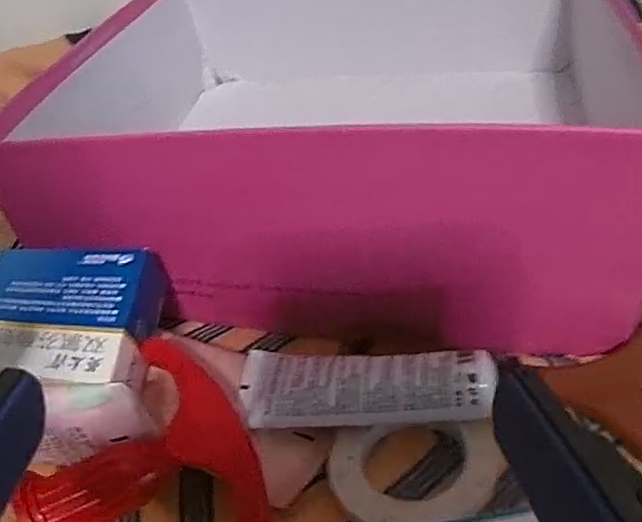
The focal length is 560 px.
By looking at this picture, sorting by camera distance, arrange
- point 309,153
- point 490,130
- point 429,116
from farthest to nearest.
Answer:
point 429,116
point 309,153
point 490,130

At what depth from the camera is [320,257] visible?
8.10 inches

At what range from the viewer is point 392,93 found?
380 millimetres

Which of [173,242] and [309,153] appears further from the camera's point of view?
[173,242]

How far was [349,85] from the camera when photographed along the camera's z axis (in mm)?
399

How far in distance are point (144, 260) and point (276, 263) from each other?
52mm

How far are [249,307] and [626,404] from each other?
0.16 metres

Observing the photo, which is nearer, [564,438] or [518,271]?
[564,438]

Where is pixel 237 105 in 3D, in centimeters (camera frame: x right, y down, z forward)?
(-6.2, -11.7, 41.0)

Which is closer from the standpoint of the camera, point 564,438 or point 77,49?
point 564,438

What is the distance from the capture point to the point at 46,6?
50.0cm

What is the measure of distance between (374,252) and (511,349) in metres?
0.07

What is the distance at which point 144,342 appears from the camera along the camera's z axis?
20.2cm

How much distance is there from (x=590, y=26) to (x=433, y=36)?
123 mm

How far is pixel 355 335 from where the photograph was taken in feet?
0.77

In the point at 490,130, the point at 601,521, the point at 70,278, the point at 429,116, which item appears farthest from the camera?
the point at 429,116

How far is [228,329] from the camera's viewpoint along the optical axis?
0.26 m

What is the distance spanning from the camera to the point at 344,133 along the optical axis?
0.16 metres

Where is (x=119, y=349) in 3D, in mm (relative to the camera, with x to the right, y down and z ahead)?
(-71, 32, 189)

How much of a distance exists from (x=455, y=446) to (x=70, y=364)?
0.14 metres

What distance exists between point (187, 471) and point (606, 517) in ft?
0.55

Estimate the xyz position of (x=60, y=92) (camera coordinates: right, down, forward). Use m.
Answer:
(-0.145, -0.094, 0.281)

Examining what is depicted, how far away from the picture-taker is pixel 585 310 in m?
0.19
